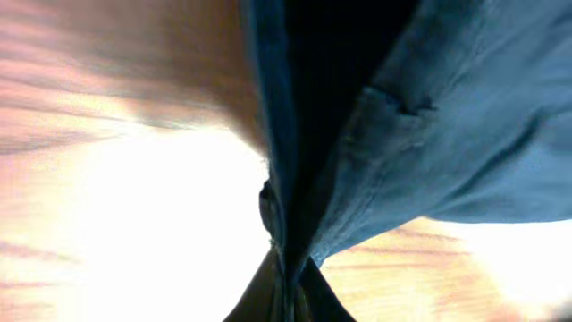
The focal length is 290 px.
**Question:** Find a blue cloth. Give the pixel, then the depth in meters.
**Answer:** (447, 134), 0.17 meters

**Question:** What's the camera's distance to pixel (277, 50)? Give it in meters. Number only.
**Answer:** 0.13

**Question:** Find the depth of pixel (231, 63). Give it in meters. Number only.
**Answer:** 0.13

